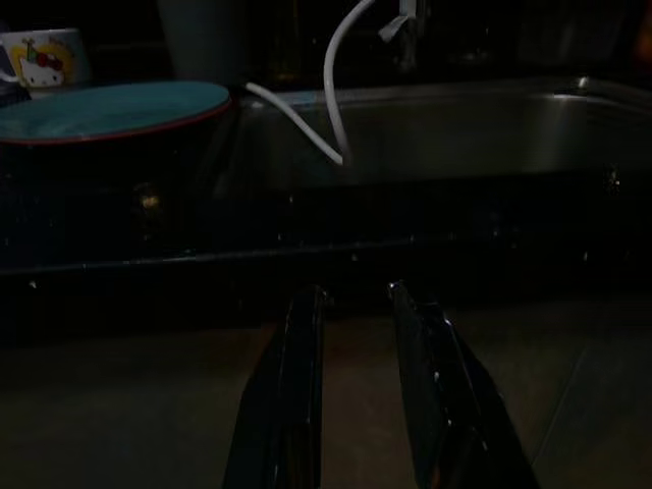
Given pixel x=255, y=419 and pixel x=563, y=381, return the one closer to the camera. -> pixel x=255, y=419
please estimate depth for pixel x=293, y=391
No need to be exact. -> 3 inches
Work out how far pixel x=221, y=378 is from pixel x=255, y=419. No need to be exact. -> 9 inches
